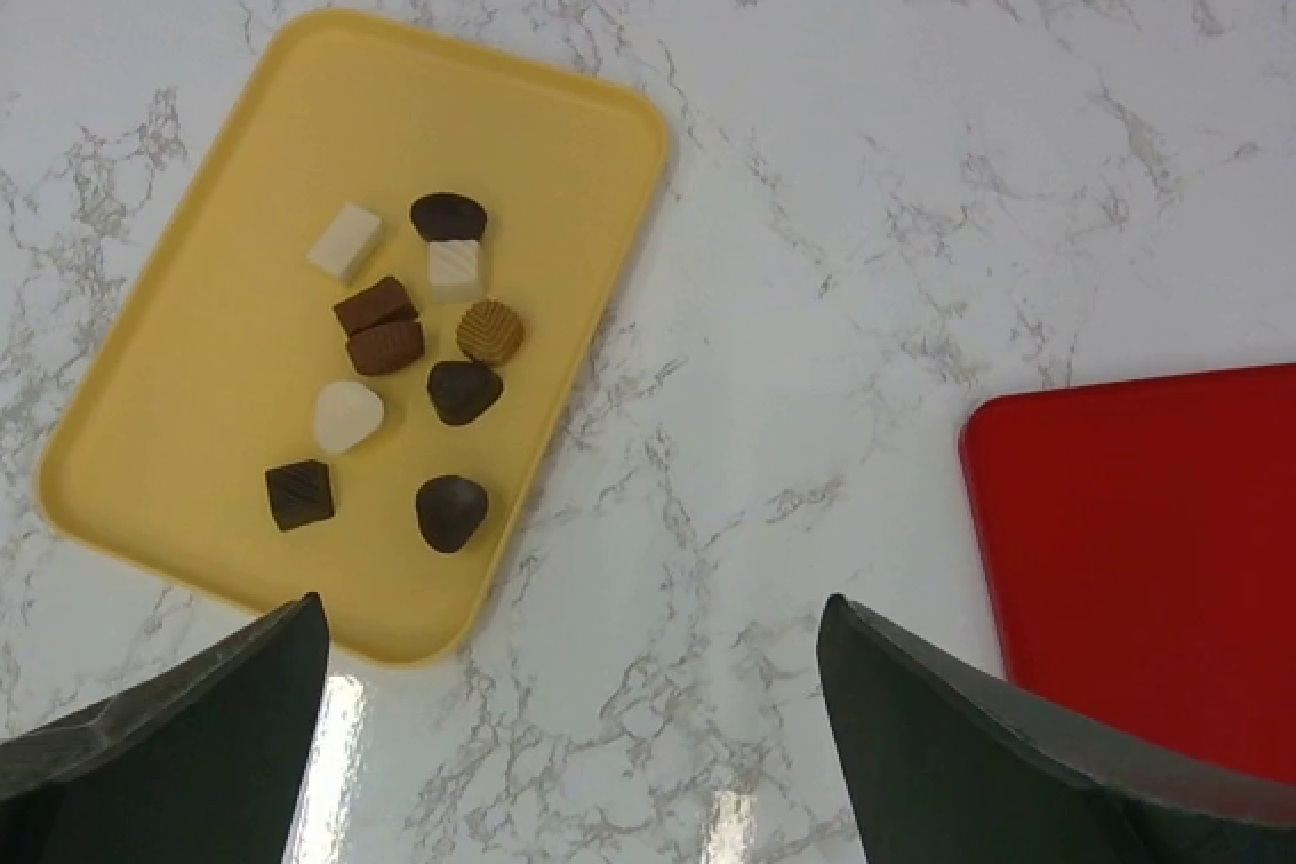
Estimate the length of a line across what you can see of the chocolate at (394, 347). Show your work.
Physical size ≈ 3.5 cm
Edges: (349, 358), (423, 340)
Size in the image = sqrt((423 - 349)^2 + (358 - 340)^2) = 76 px
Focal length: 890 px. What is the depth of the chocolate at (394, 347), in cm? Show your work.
Distance = focal length * physical size / size in the image = 890 * 3.5 / 76 = 41.0 cm
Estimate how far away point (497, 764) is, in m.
0.378
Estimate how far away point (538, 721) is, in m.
0.382
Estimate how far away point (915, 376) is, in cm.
41.3
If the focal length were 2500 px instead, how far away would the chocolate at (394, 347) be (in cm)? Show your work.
Distance = focal length * physical size / size in the image = 2500 * 3.5 / 76 = 115.1 cm
